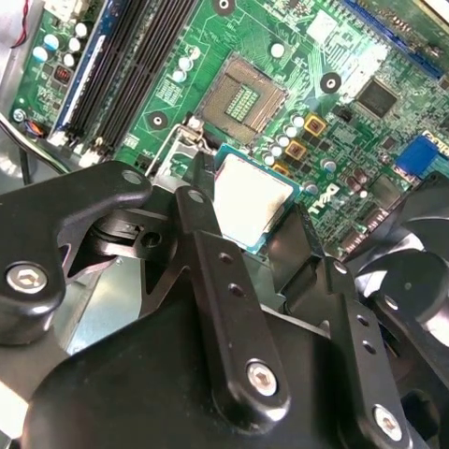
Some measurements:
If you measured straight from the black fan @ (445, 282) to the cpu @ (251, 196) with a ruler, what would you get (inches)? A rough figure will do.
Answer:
4 inches
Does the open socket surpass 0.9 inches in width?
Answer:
yes
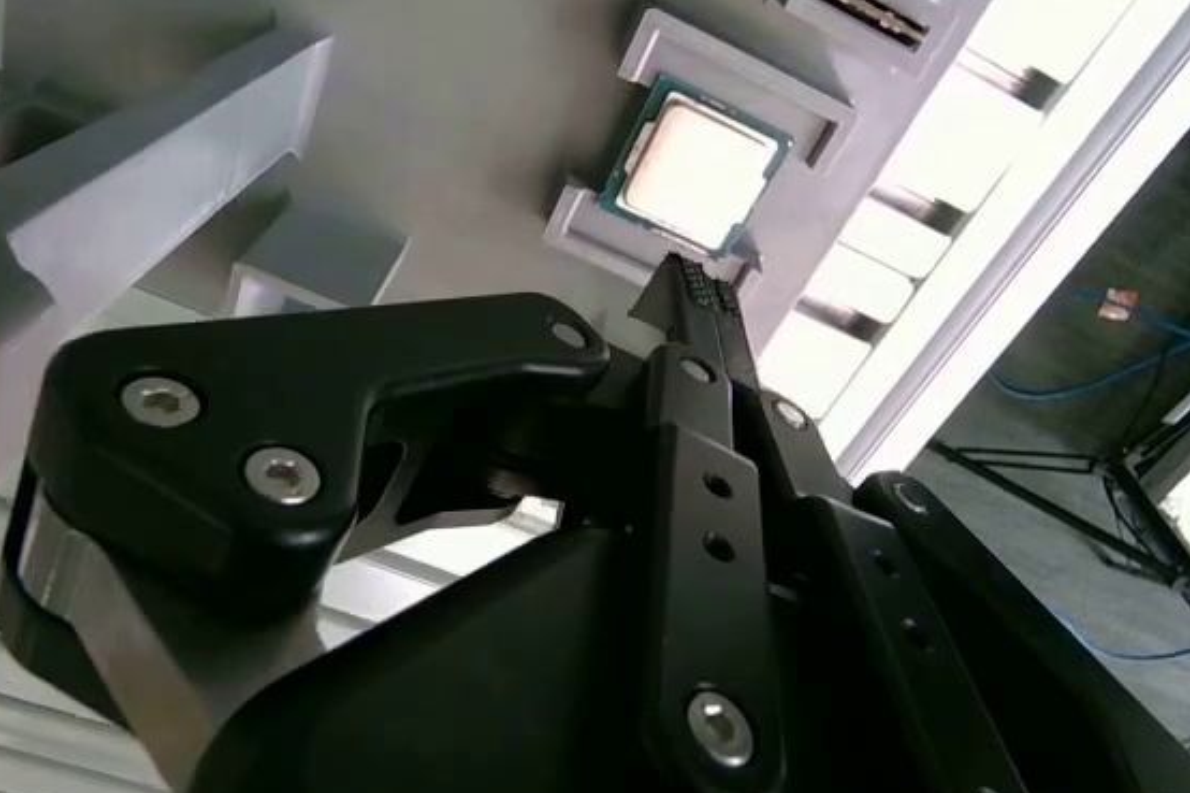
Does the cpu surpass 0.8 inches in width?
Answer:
yes
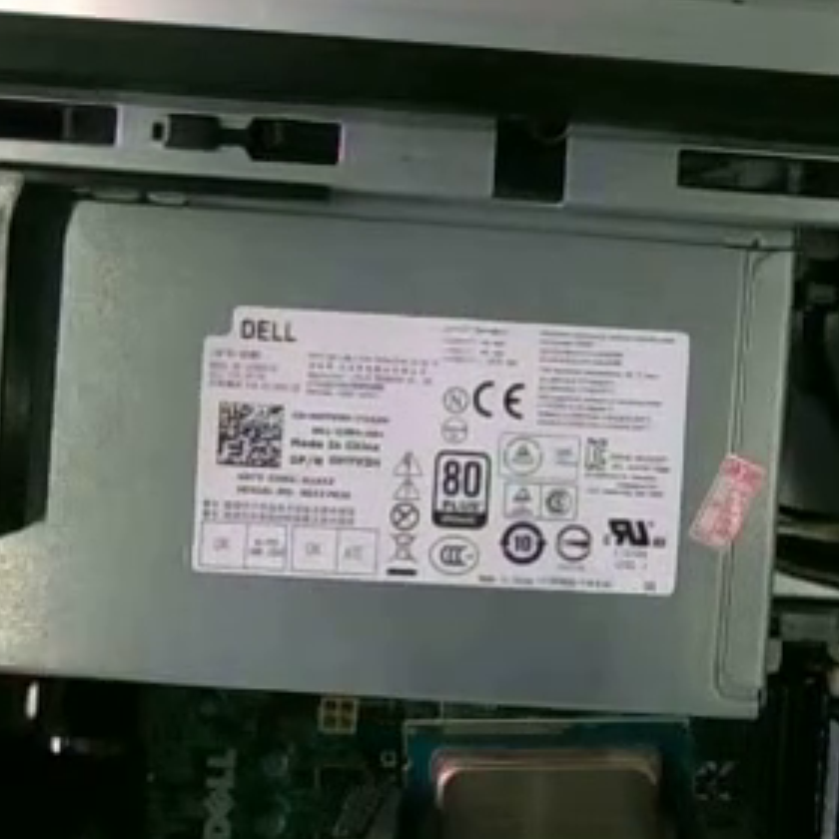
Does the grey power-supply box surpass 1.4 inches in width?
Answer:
yes
